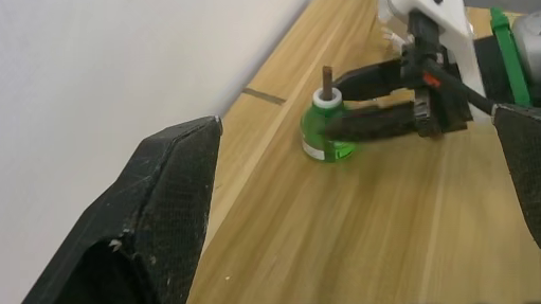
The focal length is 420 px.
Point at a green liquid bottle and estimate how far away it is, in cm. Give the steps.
Location: (317, 145)
Endpoints: (315, 92), (332, 161)
Span in pixels = sqrt((332 - 315)^2 + (161 - 92)^2) = 71 px
True span: about 5.4 cm
Depth = focal length * true span / span in pixels = 420 * 5.4 / 71 = 31.9 cm
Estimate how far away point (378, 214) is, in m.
0.28
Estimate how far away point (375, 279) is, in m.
0.24
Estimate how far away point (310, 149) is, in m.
0.32
